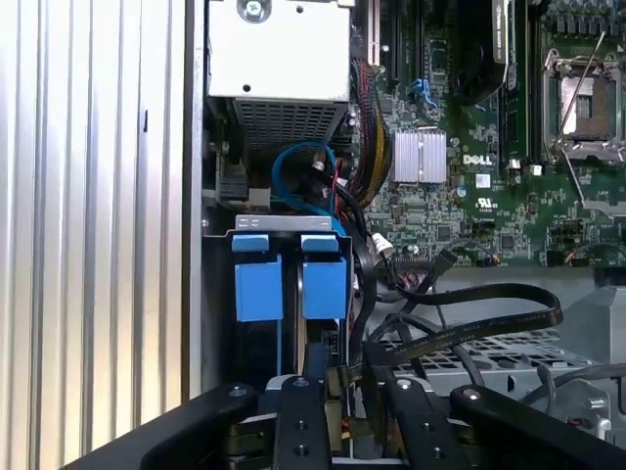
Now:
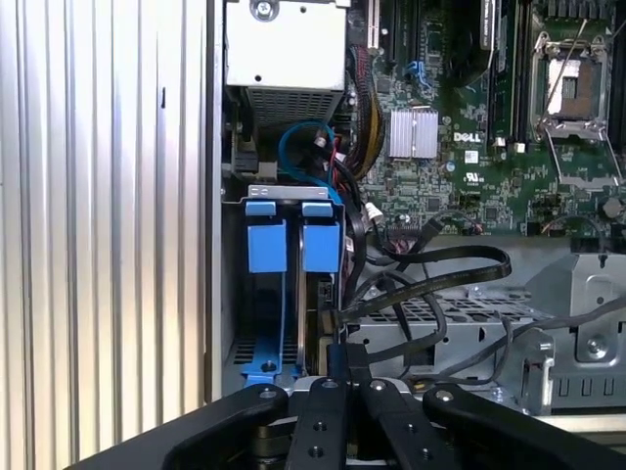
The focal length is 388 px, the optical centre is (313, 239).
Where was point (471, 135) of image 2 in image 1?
[482, 157]
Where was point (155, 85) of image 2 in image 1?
[136, 105]
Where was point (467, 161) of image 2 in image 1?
[478, 185]
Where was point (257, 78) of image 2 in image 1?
[246, 88]
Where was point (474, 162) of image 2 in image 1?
[486, 186]
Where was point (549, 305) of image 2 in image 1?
[583, 347]
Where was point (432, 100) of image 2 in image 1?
[439, 120]
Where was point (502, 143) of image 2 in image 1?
[517, 165]
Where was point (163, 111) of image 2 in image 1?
[145, 135]
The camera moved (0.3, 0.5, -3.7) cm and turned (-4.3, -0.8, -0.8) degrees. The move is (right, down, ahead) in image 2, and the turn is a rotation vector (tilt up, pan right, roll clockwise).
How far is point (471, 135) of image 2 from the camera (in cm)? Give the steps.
Same point in image 1: (482, 157)
Lens distortion: small
With the camera's turn undone = (482, 157) rotated by (4.3, 0.8, 0.8) degrees = (493, 128)
Parallax in x = 493 - 471 = 22 px
Pixels from centre = 493 - 313 = 180 px
Depth = (focal length · move right - pixels from centre · move ahead) / parallax = (388 · 0.3 - 180 · (-3.7)) / 22 = (116.4 - (-666)) / 22 = 782.4 / 22 = 35.6 cm
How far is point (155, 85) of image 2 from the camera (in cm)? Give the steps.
Same point in image 1: (136, 105)
Lens distortion: small
With the camera's turn undone = (136, 105) rotated by (4.3, 0.8, 0.8) degrees = (140, 70)
Parallax in x = 140 - 155 = -15 px
Pixels from centre = 140 - 313 = -173 px
Depth = (focal length · move right - pixels from centre · move ahead) / parallax = (388 · 0.3 - (-173) · (-3.7)) / (-15) = (116.4 - 640.1) / (-15) = -523.7 / (-15) = 34.9 cm
